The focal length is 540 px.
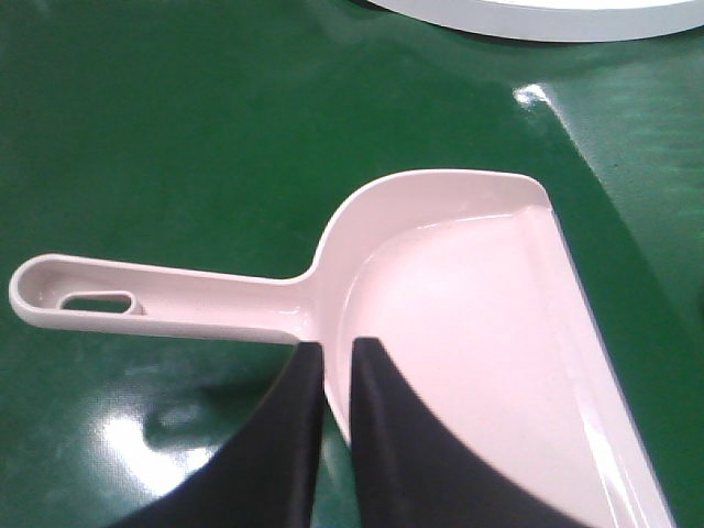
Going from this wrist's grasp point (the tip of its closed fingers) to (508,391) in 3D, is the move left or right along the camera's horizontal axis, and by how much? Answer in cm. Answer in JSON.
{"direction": "right", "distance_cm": 9.3}

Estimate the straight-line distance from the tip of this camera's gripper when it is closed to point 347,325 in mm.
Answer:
197

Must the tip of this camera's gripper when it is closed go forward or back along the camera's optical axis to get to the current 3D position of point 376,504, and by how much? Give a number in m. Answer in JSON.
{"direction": "back", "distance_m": 0.028}

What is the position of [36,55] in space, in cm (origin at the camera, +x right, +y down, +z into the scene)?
(-26.1, -16.1, 48.4)

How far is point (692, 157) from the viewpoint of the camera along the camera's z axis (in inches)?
15.85

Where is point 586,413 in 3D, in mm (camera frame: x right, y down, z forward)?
(131, 91, 284)

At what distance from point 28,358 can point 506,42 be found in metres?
0.45

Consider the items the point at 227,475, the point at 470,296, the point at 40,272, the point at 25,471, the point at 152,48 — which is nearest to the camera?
the point at 227,475

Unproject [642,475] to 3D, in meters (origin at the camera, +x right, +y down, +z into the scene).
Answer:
(0.150, 0.115, 0.264)

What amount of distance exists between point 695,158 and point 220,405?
375 mm

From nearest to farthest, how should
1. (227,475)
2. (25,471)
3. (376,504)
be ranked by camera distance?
(227,475)
(376,504)
(25,471)

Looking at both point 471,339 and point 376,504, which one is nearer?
point 376,504

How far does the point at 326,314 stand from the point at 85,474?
142 millimetres

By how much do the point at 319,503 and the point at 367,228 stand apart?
15.0cm

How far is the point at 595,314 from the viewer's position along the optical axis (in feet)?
1.06

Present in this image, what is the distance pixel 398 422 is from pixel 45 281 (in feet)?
0.65

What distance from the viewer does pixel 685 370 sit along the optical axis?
0.991 feet

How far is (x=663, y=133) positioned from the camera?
0.42m

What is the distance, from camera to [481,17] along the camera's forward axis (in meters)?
0.48

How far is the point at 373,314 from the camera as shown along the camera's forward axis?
323 mm

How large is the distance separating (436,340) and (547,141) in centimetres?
19.7

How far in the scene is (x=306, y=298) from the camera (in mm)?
256

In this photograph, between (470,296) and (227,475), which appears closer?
(227,475)

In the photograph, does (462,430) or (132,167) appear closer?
(462,430)

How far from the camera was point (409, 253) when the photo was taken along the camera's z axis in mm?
347

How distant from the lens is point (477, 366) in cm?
30.1

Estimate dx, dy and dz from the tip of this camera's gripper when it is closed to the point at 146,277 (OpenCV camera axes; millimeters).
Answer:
(-83, -13, 119)
